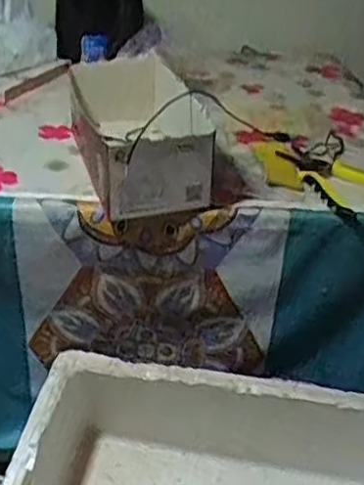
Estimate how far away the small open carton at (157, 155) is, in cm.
85.2
